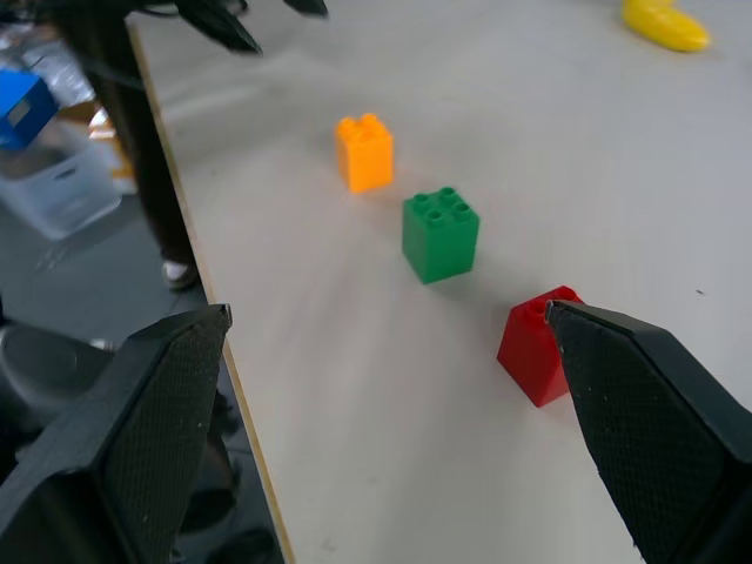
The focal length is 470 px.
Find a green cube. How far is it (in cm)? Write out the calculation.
Location: (440, 223)
Endpoints: (431, 194), (451, 275)
Apparent size = √((451 - 431)² + (275 - 194)²) = 83 px
True size ≈ 4.7 cm
Depth = focal length · true size / apparent size = 470 · 4.7 / 83 = 26.6 cm
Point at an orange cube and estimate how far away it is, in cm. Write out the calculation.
Location: (364, 140)
Endpoints: (360, 118), (370, 188)
Apparent size = √((370 - 360)² + (188 - 118)²) = 71 px
True size ≈ 4.8 cm
Depth = focal length · true size / apparent size = 470 · 4.8 / 71 = 31.8 cm
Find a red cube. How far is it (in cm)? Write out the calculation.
Location: (529, 353)
Endpoints: (528, 397), (545, 293)
Apparent size = √((545 - 528)² + (397 - 293)²) = 105 px
True size ≈ 4.9 cm
Depth = focal length · true size / apparent size = 470 · 4.9 / 105 = 21.9 cm
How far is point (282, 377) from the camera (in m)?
0.229
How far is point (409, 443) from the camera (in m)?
0.203
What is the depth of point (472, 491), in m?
0.187
